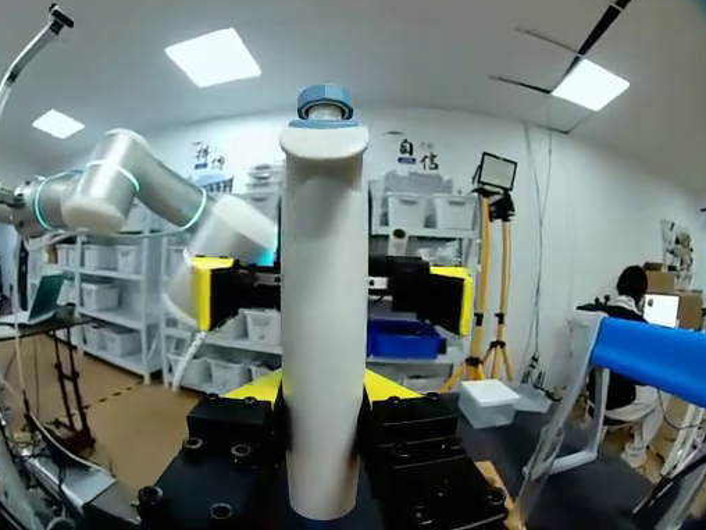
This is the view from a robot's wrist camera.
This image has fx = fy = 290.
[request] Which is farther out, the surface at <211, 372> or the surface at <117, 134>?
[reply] The surface at <211, 372>.
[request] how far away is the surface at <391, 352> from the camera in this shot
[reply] I'd estimate 1.78 m.
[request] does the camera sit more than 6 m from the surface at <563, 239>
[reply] no
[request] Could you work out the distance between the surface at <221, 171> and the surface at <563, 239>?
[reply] Close to 3.38 m.
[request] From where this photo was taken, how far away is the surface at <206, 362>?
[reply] Approximately 1.96 m.
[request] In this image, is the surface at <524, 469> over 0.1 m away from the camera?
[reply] yes
